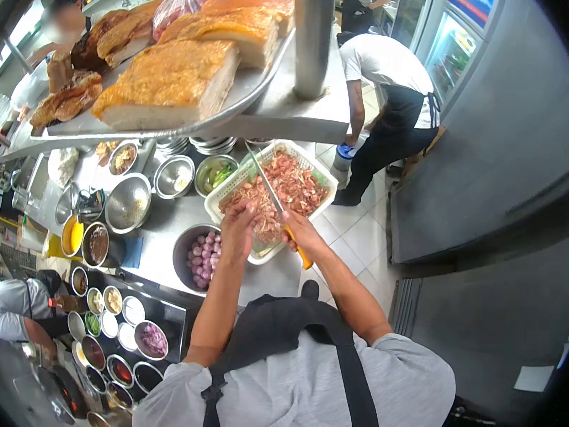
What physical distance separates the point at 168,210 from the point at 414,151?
1079 mm

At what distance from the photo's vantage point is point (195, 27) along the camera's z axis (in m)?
0.12

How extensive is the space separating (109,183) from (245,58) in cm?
90.2

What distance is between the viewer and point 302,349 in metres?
0.28

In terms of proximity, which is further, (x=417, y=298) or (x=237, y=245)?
(x=417, y=298)

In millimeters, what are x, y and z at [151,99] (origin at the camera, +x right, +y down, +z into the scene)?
(-80, -70, 101)

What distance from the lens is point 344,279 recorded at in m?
0.46

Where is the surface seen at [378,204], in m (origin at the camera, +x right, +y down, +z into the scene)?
(0.731, -0.062, 1.592)

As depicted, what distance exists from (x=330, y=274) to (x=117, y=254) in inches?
30.07

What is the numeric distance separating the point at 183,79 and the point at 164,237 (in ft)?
2.41

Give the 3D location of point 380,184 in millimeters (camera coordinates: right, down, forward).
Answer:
(773, -226, 1628)

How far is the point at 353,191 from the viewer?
1.41 meters

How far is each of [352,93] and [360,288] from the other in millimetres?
860

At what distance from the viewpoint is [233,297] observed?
1.446ft

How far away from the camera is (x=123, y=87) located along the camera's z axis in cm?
10.1

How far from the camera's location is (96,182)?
746 mm

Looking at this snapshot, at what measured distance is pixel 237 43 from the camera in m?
0.13

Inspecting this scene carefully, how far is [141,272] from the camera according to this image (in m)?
0.66

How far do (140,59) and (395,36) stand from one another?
2.34 metres
